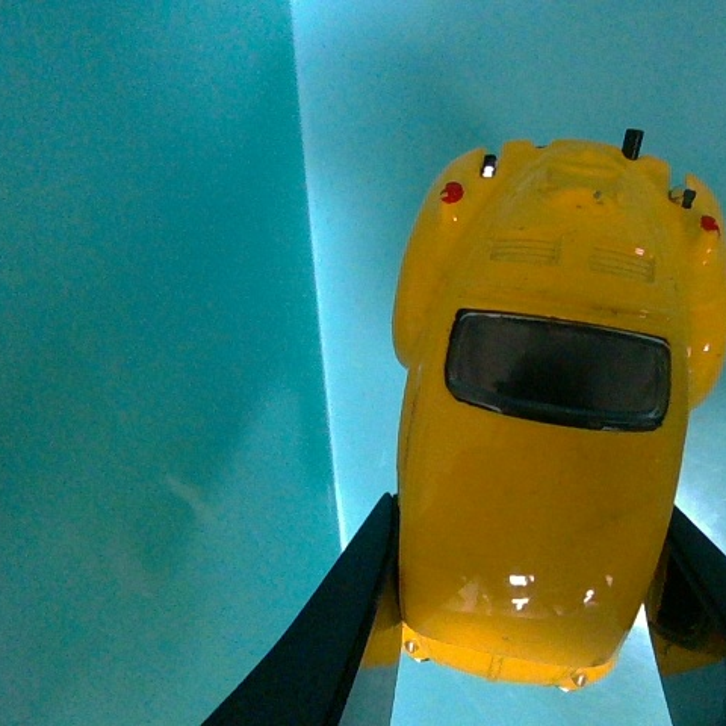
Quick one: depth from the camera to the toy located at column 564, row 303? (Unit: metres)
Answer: The toy located at column 564, row 303 sits about 0.073m away.
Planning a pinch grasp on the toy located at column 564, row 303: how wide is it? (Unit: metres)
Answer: Around 0.036m across.
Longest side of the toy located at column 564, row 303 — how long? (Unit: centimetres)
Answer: My estimate is 7.4cm.
